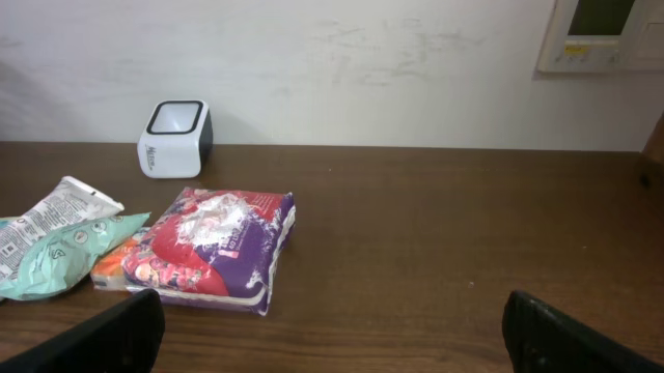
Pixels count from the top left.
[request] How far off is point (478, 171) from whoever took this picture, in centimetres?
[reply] 54.1 centimetres
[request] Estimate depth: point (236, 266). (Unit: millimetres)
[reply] 274 millimetres
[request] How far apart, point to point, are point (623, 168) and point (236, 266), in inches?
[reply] 25.2 inches
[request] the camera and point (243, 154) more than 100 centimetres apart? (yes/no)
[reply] No
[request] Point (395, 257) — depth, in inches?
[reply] 14.3 inches
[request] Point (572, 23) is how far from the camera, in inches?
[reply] 19.5 inches
